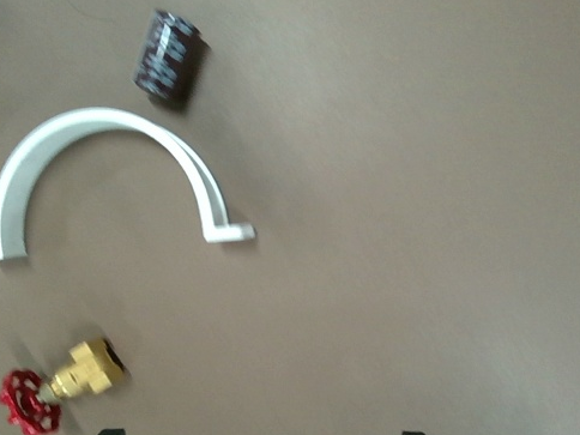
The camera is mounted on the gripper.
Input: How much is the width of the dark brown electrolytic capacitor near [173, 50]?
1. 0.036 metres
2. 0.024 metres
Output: 1
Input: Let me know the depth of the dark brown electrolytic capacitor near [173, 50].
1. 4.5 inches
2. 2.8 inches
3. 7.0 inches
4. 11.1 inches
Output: 4
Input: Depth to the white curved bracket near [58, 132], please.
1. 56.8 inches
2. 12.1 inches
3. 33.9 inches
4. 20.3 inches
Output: 2
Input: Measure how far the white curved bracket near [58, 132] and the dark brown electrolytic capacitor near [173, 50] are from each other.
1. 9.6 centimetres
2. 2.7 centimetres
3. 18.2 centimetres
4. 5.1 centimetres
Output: 1
